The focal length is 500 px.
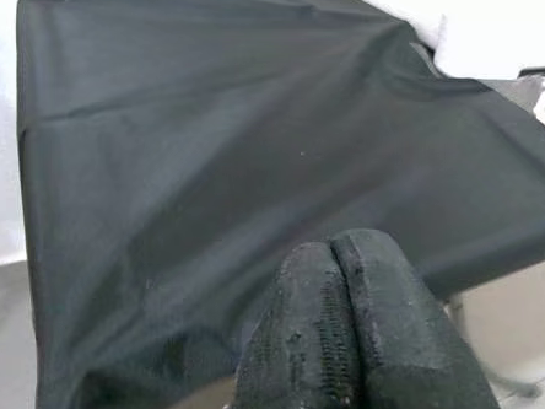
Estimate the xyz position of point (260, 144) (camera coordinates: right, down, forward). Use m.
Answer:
(-0.005, -0.024, 0.198)

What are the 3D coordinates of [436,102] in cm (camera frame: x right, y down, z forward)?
(7.9, -4.9, 23.3)

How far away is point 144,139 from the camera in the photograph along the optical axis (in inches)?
7.79

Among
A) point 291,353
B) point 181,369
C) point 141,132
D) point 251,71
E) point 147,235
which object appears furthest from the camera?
point 251,71

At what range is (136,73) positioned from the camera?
0.242 m

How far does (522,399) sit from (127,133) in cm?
86.3

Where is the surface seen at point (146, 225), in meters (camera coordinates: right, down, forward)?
(-0.040, 0.007, 0.159)

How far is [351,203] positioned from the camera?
170 millimetres

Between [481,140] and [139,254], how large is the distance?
14.7cm

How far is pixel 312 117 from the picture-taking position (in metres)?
0.216

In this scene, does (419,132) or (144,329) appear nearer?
(144,329)

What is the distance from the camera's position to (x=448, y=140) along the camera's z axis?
20.4cm

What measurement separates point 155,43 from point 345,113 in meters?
0.123

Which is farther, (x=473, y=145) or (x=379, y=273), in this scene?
(x=473, y=145)

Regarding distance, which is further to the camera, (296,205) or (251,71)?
(251,71)

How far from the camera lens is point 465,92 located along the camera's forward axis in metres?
0.252

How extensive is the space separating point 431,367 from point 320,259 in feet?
0.080

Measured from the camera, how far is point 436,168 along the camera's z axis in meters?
0.189

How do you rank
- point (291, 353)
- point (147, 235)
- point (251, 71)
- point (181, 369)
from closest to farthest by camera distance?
point (291, 353)
point (181, 369)
point (147, 235)
point (251, 71)

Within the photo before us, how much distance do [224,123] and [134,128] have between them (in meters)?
0.036

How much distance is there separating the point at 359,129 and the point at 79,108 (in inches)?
4.70

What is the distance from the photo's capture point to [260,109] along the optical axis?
219 mm

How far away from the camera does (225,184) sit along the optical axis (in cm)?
17.6
